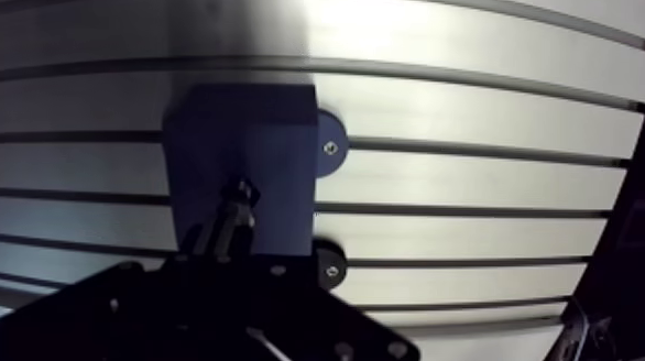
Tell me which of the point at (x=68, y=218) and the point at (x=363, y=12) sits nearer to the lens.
the point at (x=363, y=12)
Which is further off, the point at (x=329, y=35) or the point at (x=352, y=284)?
the point at (x=352, y=284)
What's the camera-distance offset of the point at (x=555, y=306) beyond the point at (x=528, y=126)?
9.4 cm
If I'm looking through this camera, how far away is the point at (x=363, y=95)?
25.6 cm
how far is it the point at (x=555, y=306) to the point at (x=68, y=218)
45.2 cm
